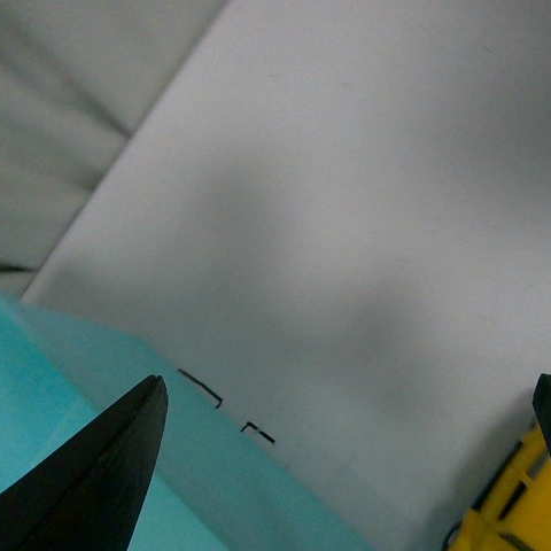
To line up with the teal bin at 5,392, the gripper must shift left.
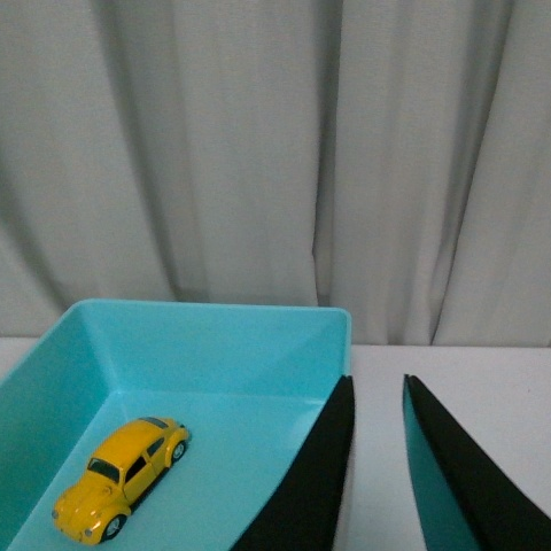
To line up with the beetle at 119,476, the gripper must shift left.
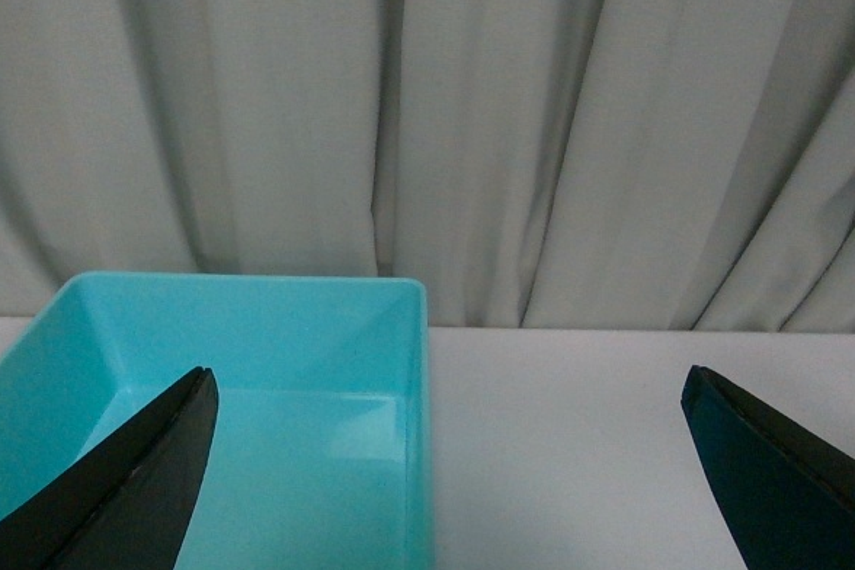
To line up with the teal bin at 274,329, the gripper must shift left.
